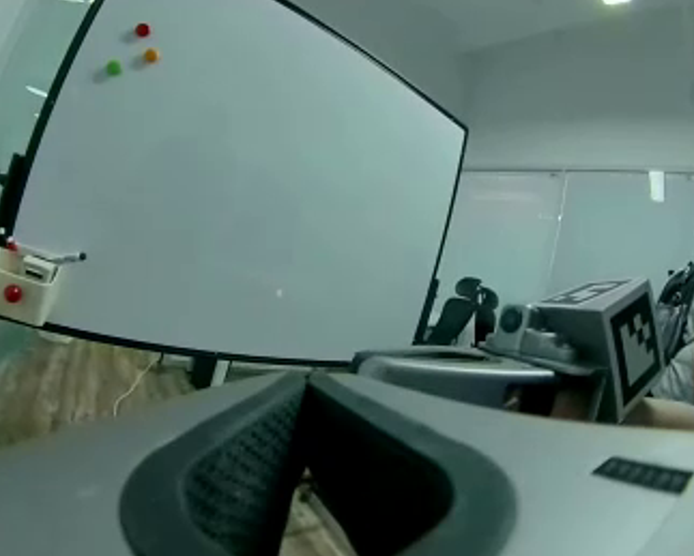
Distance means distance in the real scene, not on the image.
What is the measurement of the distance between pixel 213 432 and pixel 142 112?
67.4cm

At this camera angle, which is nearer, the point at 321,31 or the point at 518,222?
the point at 321,31

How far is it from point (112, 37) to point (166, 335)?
651 millimetres

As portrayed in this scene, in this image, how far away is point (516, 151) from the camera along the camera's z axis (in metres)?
3.015

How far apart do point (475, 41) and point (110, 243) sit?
4130 millimetres

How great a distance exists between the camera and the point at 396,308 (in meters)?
1.075

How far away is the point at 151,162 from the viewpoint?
0.546 m

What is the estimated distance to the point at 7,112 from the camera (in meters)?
0.738

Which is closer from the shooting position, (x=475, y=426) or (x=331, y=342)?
(x=475, y=426)

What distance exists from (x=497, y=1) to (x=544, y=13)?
0.501 metres

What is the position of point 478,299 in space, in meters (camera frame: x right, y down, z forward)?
(1.110, 0.202, 2.749)

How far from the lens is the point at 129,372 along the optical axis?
1922mm

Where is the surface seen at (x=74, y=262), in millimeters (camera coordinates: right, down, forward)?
(-528, -7, 507)

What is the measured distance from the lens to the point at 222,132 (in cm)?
61.5

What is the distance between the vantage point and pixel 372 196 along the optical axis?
90.6 cm

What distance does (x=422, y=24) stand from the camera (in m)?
2.857

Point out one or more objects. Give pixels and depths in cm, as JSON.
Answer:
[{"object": "whiteboard", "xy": [256, 202], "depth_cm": 70.6}]

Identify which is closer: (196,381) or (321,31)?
(321,31)
